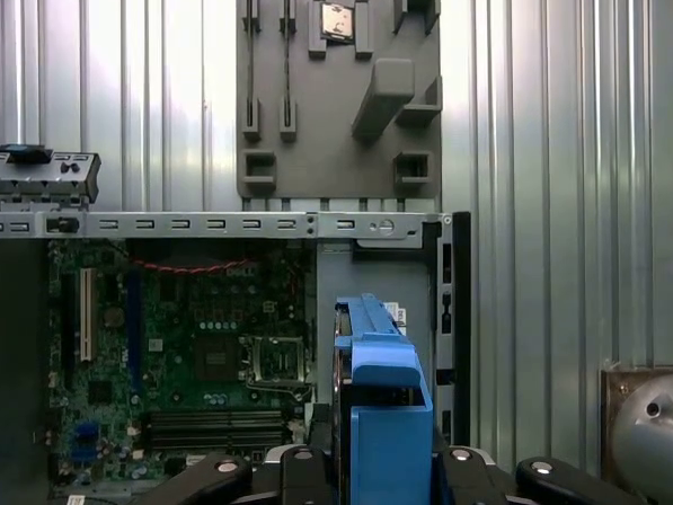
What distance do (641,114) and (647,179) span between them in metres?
0.07

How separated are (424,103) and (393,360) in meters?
0.40

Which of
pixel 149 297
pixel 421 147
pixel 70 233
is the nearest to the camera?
pixel 70 233

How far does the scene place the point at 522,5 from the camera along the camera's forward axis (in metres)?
0.48

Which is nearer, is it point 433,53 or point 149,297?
point 149,297

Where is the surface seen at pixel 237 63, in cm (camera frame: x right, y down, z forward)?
(-10.0, -19.0, 44.7)

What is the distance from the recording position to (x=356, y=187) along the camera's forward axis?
456 mm

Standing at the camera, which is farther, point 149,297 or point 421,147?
point 421,147

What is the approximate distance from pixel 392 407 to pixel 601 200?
477 millimetres

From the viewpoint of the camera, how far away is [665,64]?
0.49 meters

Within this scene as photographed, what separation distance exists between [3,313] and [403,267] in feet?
1.07

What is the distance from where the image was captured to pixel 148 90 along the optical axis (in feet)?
1.48

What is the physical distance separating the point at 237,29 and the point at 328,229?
0.28m

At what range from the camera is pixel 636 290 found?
1.593 feet

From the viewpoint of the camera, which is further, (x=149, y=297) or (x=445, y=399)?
(x=149, y=297)

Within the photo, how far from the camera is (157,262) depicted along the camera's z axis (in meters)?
0.29

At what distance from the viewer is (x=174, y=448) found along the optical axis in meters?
0.43

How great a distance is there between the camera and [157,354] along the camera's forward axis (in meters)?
0.43

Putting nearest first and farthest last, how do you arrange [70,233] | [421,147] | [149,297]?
[70,233] → [149,297] → [421,147]

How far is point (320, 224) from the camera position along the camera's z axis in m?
0.29

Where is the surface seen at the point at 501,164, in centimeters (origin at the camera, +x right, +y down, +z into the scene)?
(17.7, -9.5, 47.6)

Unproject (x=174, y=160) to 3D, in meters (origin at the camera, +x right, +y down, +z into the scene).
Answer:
(-0.164, -0.093, 0.453)

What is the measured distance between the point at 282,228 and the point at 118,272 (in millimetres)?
227
